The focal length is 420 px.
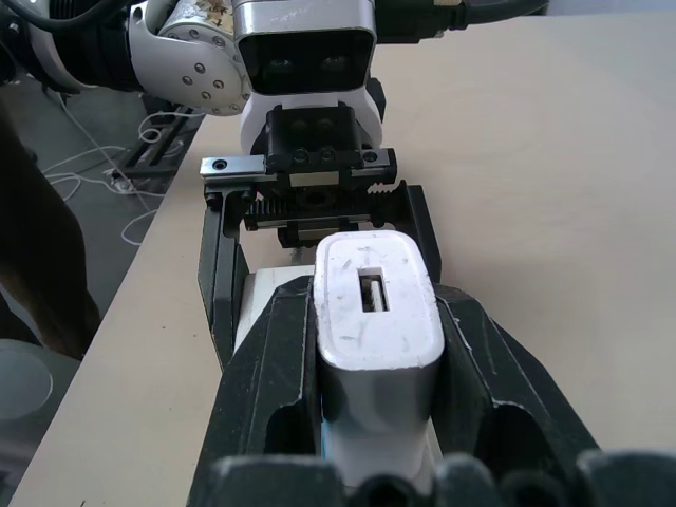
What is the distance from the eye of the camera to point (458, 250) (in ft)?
0.643

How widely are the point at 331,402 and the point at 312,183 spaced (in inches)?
4.05

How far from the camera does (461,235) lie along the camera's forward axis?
8.15 inches

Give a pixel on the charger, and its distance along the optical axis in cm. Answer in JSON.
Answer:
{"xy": [376, 306], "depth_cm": 7.9}

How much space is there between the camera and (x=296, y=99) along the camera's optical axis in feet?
0.528

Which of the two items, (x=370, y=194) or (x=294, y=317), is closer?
(x=294, y=317)

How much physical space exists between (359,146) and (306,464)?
5.15 inches

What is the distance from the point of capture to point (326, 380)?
0.237ft

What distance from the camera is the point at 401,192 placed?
16.9cm

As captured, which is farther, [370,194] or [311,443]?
[370,194]

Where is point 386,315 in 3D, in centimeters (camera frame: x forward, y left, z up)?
(7.5, -1.0, -1.1)

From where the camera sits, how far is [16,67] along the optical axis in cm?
27.7

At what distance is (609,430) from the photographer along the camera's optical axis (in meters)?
0.132

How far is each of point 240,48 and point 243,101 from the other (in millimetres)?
110

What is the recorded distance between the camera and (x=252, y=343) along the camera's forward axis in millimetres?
68

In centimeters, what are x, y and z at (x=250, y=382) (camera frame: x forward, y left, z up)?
(6.1, 1.2, -1.9)

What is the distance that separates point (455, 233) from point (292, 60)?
0.384 ft

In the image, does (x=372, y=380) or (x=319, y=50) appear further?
(x=319, y=50)
